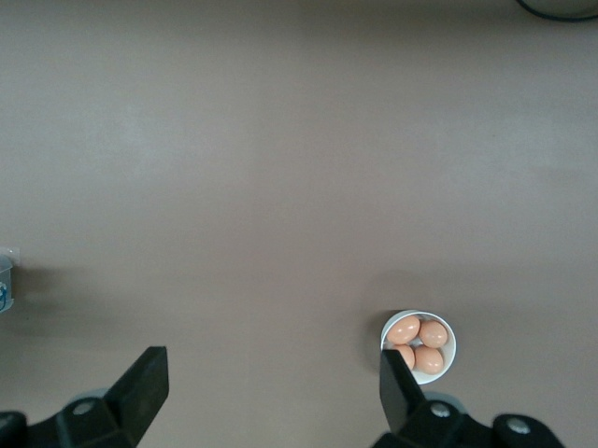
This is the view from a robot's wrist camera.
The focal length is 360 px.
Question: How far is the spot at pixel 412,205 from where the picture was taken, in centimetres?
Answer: It's about 58.4 centimetres away.

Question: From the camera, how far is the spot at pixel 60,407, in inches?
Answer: I'd estimate 24.0 inches.

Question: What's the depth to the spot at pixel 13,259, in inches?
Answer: About 23.0 inches.

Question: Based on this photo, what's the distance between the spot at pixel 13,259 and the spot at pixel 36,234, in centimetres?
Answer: Just about 5.7 centimetres.

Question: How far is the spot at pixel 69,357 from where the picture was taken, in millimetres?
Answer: Roughly 602 millimetres from the viewpoint.

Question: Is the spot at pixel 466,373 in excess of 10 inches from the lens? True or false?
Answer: True.

